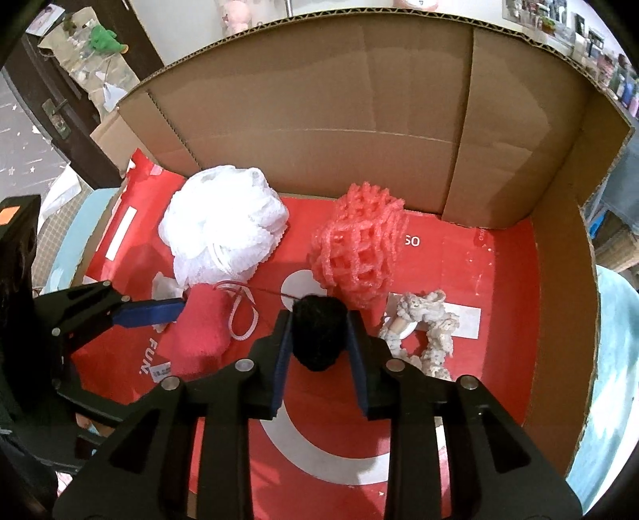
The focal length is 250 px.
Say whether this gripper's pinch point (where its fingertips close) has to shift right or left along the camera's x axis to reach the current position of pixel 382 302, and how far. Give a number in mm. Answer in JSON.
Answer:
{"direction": "right", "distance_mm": 40}

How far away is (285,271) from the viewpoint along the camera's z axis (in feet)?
0.569

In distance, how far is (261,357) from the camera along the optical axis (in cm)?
8.2

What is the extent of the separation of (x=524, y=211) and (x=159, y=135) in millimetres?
298

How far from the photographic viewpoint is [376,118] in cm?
11.4

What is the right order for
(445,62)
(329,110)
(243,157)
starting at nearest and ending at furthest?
(445,62) < (329,110) < (243,157)

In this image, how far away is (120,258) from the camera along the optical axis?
0.618 ft

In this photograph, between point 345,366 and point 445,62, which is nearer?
point 445,62

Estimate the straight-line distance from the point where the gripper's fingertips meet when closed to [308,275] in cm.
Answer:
4.7

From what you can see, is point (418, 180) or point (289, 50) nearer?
point (289, 50)

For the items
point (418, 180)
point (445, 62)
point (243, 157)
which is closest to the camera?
point (445, 62)

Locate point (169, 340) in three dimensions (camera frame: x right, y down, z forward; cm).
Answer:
(-12.2, 7.1, 16.9)

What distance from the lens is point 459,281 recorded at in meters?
0.145

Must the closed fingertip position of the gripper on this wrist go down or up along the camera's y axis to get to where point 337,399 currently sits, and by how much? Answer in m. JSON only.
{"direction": "down", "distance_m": 0.050}

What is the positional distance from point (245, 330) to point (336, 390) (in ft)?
0.235

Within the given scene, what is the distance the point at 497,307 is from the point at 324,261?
0.396ft

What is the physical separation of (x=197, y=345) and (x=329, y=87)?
0.163 m

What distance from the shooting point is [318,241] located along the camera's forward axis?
122mm

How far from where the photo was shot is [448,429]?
5.3 centimetres

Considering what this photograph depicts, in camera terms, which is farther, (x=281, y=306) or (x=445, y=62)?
(x=281, y=306)

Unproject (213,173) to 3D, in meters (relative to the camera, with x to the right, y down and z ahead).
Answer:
(-0.069, -0.054, 0.148)

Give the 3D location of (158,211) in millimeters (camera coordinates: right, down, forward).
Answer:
(-160, -44, 209)

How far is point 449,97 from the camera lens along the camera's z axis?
0.283 ft

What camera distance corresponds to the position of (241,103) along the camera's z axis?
0.421 feet

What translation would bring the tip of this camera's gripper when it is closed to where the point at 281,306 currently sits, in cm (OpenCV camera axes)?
(-2.5, -0.2, 3.3)

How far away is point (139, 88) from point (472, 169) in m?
0.243

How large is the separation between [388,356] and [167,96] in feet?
0.692
